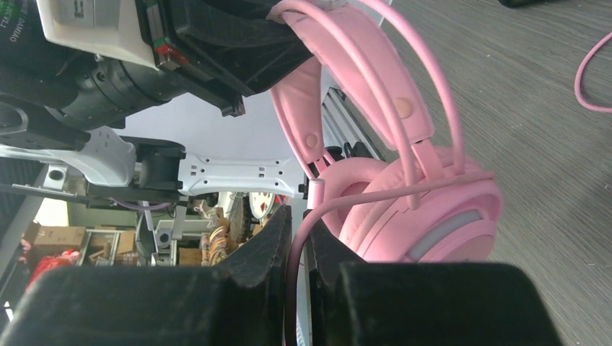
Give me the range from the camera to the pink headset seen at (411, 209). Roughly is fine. 16 centimetres
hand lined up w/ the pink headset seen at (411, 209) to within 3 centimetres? No
